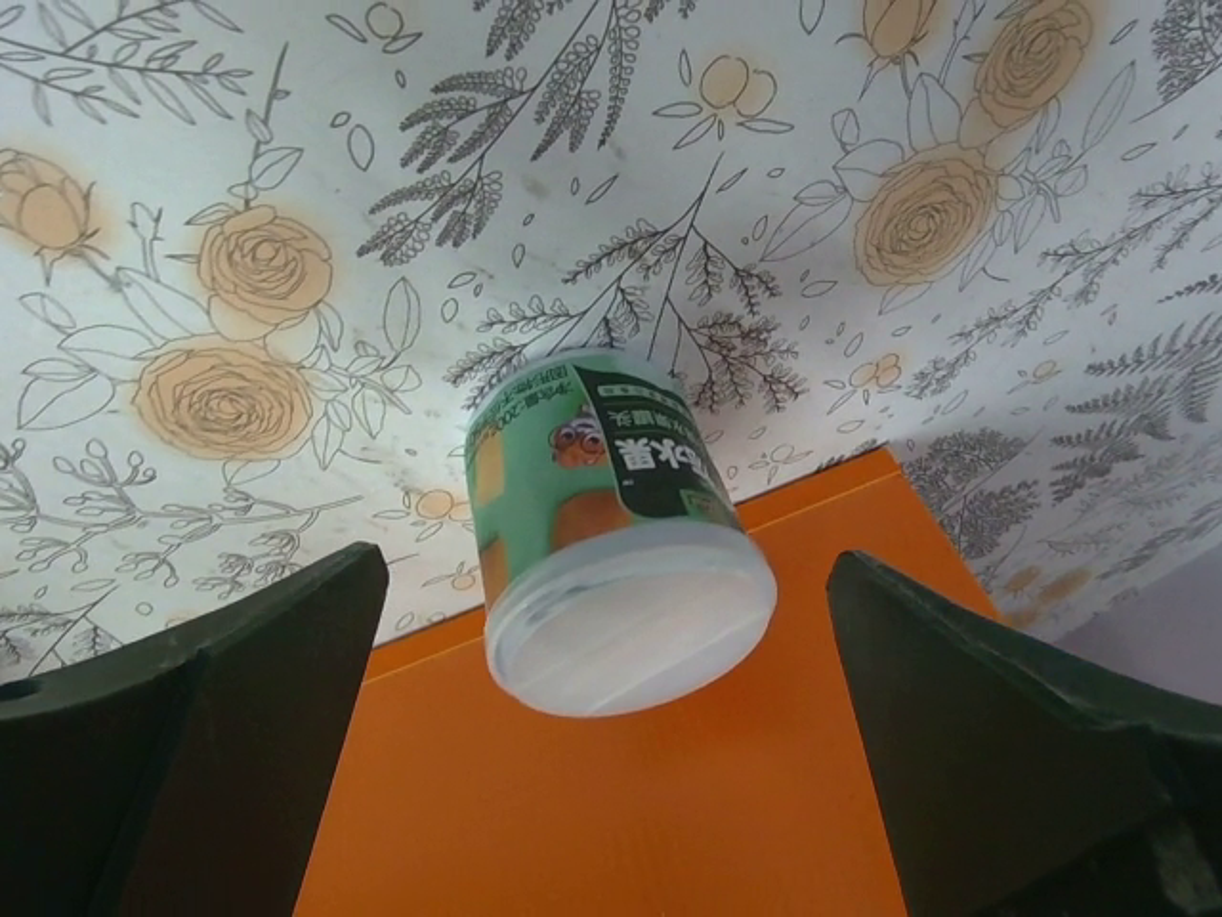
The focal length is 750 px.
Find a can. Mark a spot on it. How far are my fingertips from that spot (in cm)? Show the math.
Where the fingertips would meet: at (596, 562), depth ≈ 14.9 cm
Can: at (631, 591), depth ≈ 15.6 cm
Ahead = object depth - fingertip depth = 15.6 - 14.9 = 0.7 cm
Right of the fingertips ≈ 0.7 cm
Down from the fingertips ≈ 0.7 cm
Distance = √(ahead² + right² + down²) = √(0.7² + 0.7² + 0.7²) = 1.2 cm
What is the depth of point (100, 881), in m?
0.072
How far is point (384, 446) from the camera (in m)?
0.201
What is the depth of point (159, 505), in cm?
19.7
